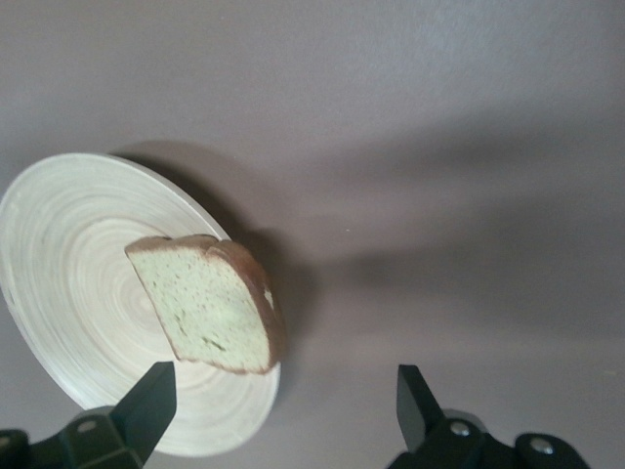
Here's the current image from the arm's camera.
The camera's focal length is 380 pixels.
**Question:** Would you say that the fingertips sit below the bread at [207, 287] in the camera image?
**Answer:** yes

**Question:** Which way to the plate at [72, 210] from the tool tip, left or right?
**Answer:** left

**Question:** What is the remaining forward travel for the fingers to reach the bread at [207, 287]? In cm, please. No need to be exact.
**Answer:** 11 cm

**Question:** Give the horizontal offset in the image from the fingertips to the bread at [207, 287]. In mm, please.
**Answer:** left 66 mm

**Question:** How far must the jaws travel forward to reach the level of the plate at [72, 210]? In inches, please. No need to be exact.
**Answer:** 7 in

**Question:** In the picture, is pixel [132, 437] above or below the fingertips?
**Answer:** below

